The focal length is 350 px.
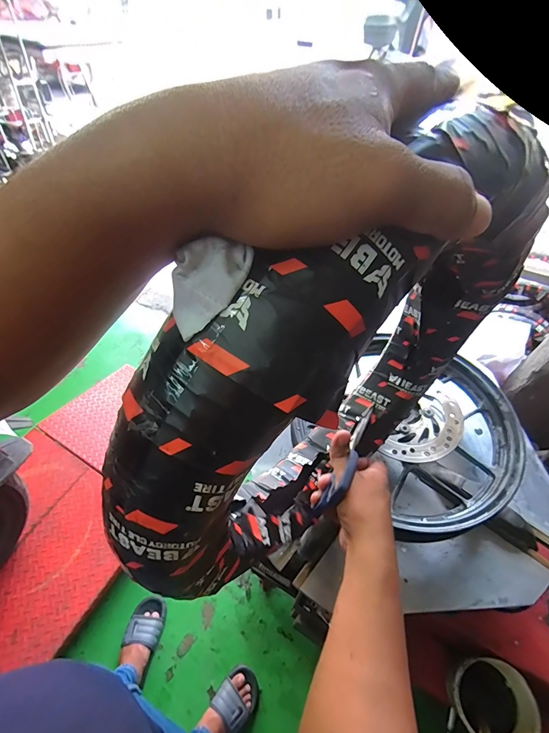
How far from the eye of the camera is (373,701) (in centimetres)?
28.7

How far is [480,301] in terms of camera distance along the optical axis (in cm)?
38.8

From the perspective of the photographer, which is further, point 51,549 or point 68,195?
point 51,549

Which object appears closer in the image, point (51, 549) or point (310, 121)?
point (310, 121)

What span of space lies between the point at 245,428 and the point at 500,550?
0.639 m

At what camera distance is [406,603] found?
1.814 ft

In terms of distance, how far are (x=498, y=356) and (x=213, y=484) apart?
120.3 centimetres

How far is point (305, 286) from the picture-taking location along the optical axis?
0.142 m

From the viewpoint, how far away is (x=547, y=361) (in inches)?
37.60

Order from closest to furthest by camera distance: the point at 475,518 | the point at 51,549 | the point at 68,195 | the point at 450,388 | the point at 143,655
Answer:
the point at 68,195, the point at 475,518, the point at 450,388, the point at 143,655, the point at 51,549

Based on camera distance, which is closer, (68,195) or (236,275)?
(68,195)

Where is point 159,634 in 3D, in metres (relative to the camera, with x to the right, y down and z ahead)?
(-0.372, 0.860, 1.119)

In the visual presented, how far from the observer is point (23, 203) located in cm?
11.6

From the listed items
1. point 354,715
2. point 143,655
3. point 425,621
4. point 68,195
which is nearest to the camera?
point 68,195

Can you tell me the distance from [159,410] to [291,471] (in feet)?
1.172

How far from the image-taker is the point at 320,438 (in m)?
0.516

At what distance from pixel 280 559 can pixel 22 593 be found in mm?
1011

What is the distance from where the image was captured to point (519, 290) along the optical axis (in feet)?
4.877

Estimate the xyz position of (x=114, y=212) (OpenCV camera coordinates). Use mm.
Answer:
(-55, -53, 118)

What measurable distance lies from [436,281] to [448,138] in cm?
25.6

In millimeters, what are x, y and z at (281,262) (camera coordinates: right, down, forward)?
(2, -43, 143)

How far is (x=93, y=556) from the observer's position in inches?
44.49

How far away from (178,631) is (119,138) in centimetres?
141.3
